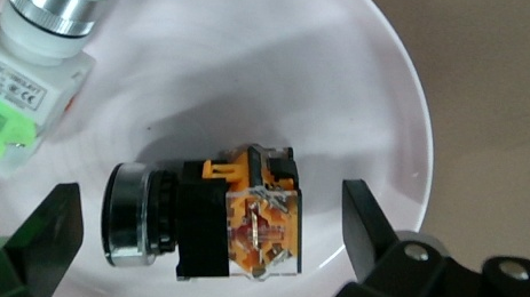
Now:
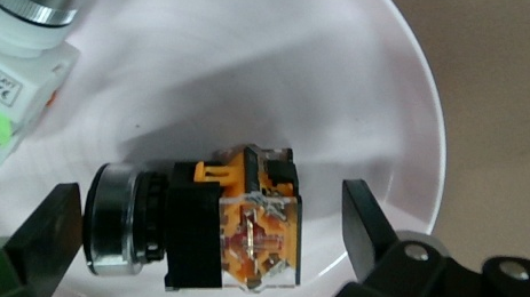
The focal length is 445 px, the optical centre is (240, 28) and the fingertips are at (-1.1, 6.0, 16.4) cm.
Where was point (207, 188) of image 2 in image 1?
[214, 184]
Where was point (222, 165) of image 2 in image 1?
[228, 163]
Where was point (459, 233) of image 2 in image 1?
[451, 225]
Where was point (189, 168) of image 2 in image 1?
[197, 166]
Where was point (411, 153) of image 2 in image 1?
[401, 148]
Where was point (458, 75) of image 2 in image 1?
[444, 77]
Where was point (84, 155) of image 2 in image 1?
[99, 156]
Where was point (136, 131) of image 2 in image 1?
[148, 133]
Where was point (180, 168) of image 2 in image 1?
[189, 166]
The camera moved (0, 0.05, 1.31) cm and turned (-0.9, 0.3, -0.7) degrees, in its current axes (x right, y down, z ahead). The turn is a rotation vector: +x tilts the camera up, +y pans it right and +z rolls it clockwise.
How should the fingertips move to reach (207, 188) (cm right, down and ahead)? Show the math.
Match in image 1: (214, 184)
Lens distortion: small
Without the rotation = (214, 184) rotated by (0.9, -0.3, 0.7) degrees = (210, 176)
Disparity in y = 176 - 188 = -12 px
Pixels from centre = 176 - 28 = 148 px
Depth = (focal length · move down - pixels from centre · move ahead) / disparity = (445 · 0.05 - 148 · 1.31) / (-12) = (22.25 - 193.88) / (-12) = -171.63 / (-12) = 14.3 cm
Right of the camera = (x - centre x) · depth / focal length = (207 - 240) · 14.3 / 445 = -1.1 cm
Down from the camera = (y - centre y) · depth / focal length = (188 - 28) · 14.3 / 445 = 5.1 cm
From the fingertips = (right, down, depth) - fingertips = (-1.1, 5.1, 14.3) - (-1.1, 6.0, 16.4) = (0.0, -0.9, -2.1) cm
Is that point where the fingertips would close? maybe
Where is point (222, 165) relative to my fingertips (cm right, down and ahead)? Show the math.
Match in image 1: (228, 163)
Lens distortion: small
Without the rotation = (228, 163) rotated by (0.9, -0.3, 0.7) degrees = (224, 155)
Disparity in y = 155 - 165 = -10 px
Pixels from centre = 155 - 28 = 127 px
Depth = (focal length · move down - pixels from centre · move ahead) / disparity = (445 · 0.05 - 127 · 1.31) / (-10) = (22.25 - 166.37) / (-10) = -144.12 / (-10) = 14.4 cm
Right of the camera = (x - centre x) · depth / focal length = (222 - 240) · 14.4 / 445 = -0.6 cm
Down from the camera = (y - centre y) · depth / focal length = (165 - 28) · 14.4 / 445 = 4.4 cm
From the fingertips = (right, down, depth) - fingertips = (-0.6, 4.4, 14.4) - (-1.1, 6.0, 16.4) = (0.5, -1.6, -2.0) cm
Is that point where the fingertips would close? maybe
